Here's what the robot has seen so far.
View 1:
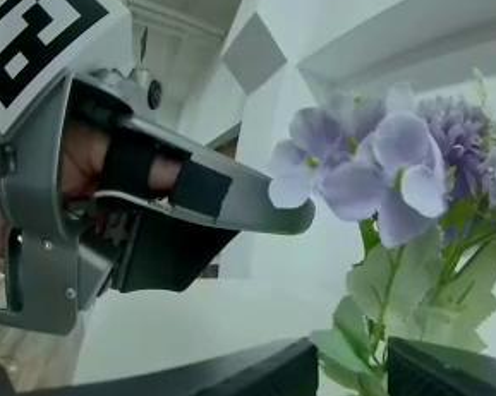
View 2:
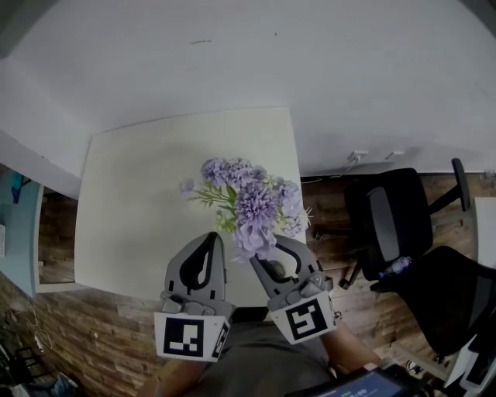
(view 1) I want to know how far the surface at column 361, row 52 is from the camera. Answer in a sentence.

I'd estimate 64.8 cm.

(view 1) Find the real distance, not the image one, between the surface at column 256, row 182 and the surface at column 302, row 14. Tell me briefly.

Looks like 102.9 cm.

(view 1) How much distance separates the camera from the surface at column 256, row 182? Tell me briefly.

About 12.2 cm.

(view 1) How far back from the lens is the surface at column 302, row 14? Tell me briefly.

87.4 cm, roughly.

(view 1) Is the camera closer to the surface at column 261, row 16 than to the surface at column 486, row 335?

No.

